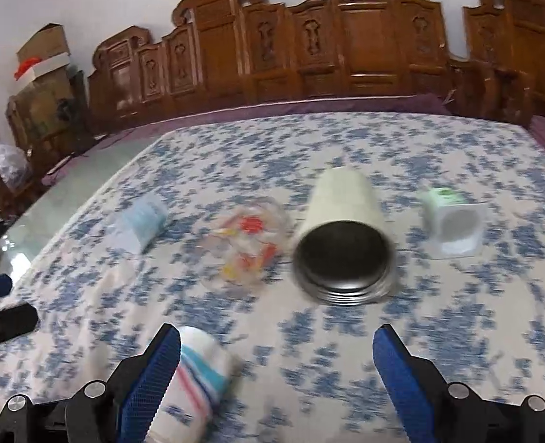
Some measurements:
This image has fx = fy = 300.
the white square-mouthed container at (456, 223) depth value: 26.1 cm
point (195, 287) depth value: 31.2 cm
point (56, 136) depth value: 148.2 cm
point (390, 250) depth value: 23.4 cm
point (29, 192) depth value: 143.5 cm
